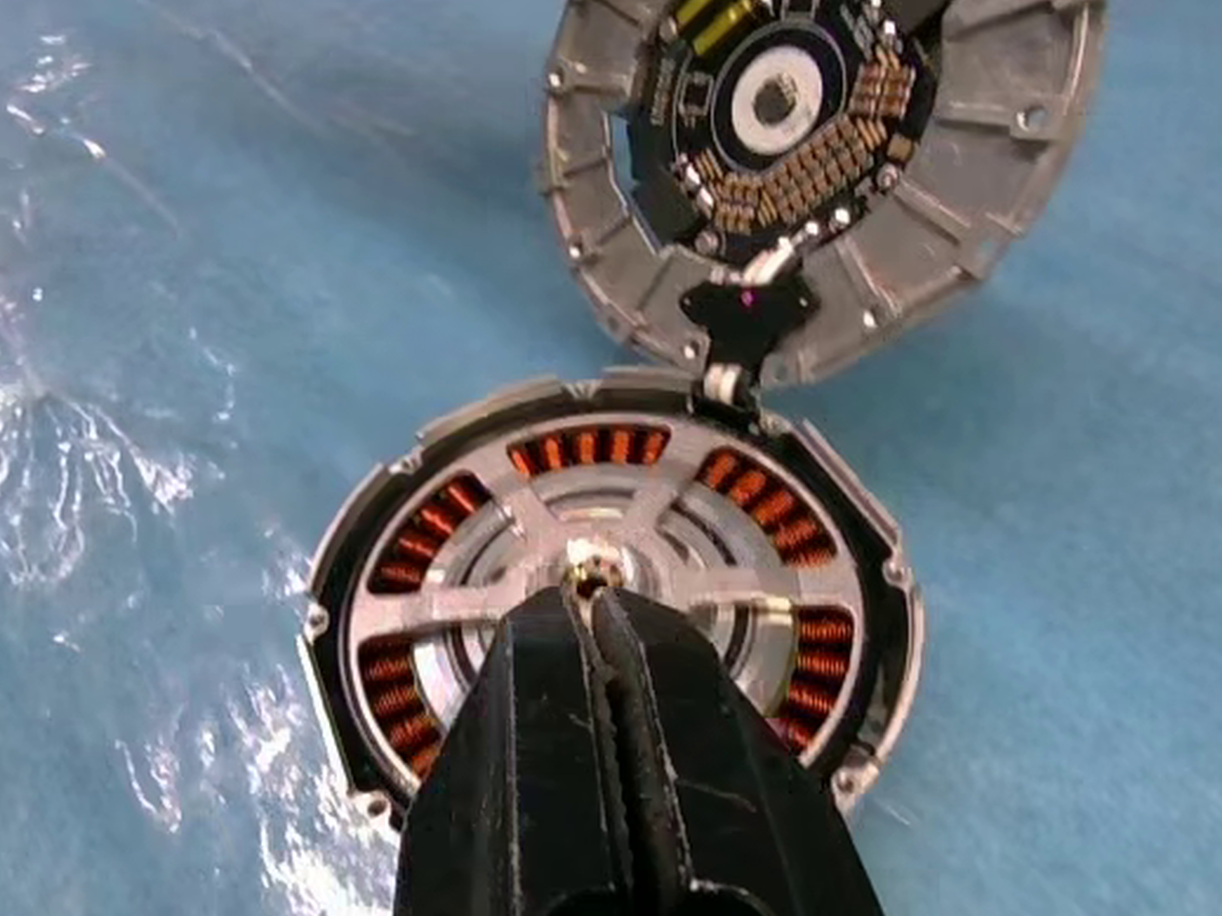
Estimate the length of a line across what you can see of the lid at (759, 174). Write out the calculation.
Real span ≈ 8.0 cm
Edge pixels: (542, 174), (1060, 174)
Span in pixels = 1060 - 542 = 518 px
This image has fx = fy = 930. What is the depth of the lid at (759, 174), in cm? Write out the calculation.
Depth = focal length * real span / span in pixels = 930 * 8.0 / 518 = 14.4 cm
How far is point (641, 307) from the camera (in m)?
0.164
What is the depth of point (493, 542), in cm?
13.7
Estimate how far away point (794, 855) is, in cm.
6.2
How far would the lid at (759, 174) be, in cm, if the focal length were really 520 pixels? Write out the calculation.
Depth = focal length * real span / span in pixels = 520 * 8.0 / 518 = 8.0 cm
